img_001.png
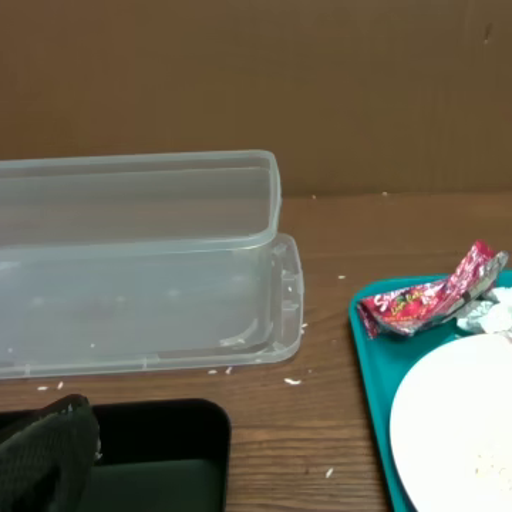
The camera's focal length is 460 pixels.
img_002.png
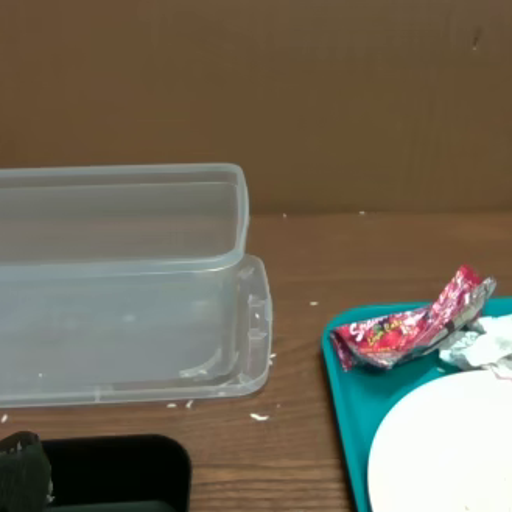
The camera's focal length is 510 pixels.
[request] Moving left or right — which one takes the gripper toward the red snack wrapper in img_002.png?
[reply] Right.
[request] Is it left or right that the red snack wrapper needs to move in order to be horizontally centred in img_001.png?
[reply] Left.
